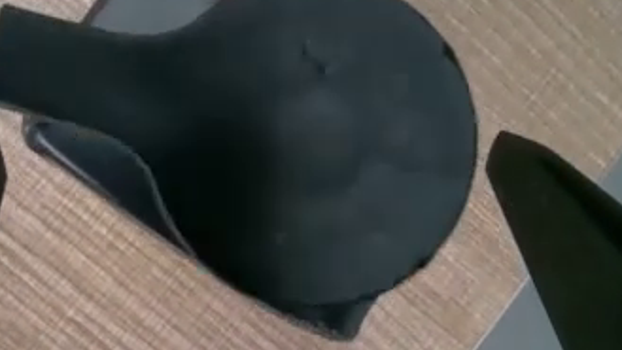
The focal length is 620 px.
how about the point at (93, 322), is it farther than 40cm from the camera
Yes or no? no
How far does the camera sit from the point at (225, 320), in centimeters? Roughly 19.7cm from the viewpoint.
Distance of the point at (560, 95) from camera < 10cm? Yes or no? no
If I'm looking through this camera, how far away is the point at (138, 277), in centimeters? I'd estimate 18.8cm.
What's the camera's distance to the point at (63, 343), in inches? I'd say 7.1in.
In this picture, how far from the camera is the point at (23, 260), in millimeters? It's 177mm away.
